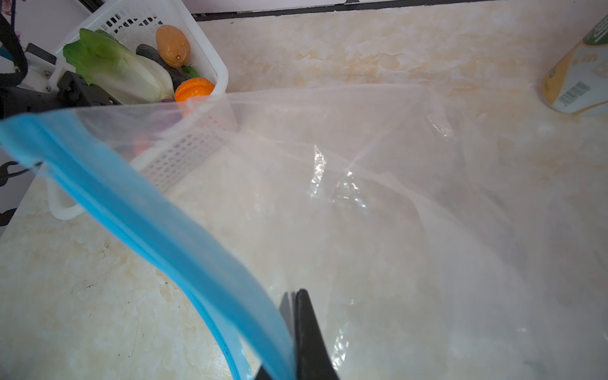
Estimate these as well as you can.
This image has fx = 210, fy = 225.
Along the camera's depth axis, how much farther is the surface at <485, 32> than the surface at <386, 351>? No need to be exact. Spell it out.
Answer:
eight centimetres
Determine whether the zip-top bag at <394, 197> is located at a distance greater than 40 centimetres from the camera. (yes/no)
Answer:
no
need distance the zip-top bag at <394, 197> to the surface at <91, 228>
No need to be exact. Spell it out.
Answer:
forty-nine centimetres
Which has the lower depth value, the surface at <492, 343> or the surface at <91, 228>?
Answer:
the surface at <492, 343>
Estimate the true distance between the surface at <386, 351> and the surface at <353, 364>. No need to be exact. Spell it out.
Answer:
four centimetres
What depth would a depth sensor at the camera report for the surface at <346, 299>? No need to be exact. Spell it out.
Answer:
twenty-four centimetres
